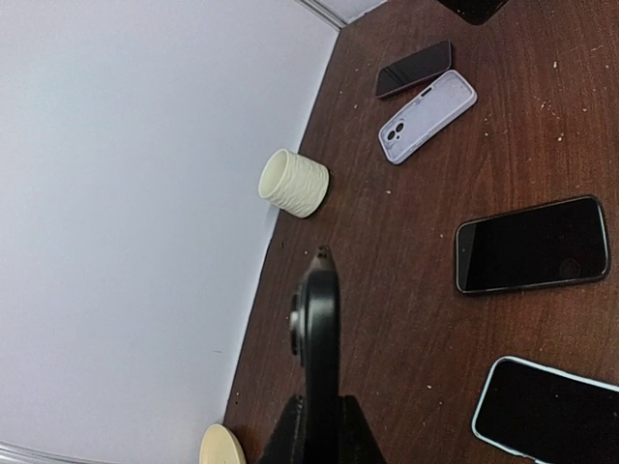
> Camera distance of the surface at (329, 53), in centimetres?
about 76.5 centimetres
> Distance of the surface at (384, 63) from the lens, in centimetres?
about 53.1 centimetres
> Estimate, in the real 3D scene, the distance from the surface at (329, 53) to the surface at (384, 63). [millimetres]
about 304 millimetres
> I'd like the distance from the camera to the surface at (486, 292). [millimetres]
about 272 millimetres
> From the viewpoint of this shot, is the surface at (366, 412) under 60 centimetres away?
yep
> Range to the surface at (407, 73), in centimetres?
about 45.6 centimetres
